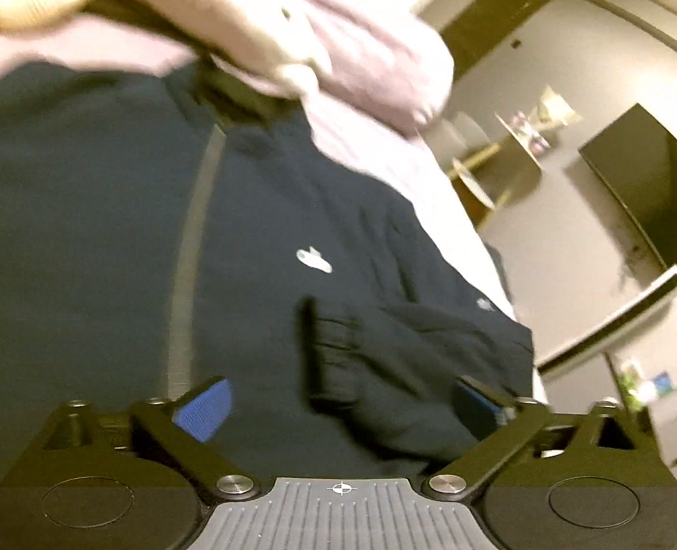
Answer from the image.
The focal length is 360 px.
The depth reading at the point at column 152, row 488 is 2 in.
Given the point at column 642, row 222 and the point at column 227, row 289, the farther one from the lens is the point at column 642, row 222.
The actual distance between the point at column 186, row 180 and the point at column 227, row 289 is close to 4 in.
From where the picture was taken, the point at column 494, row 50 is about 95 in away.
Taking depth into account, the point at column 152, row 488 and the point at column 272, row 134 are 15 in apart.
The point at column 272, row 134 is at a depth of 15 in.
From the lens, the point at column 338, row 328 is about 10 in away.
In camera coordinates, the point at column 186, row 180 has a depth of 11 in.
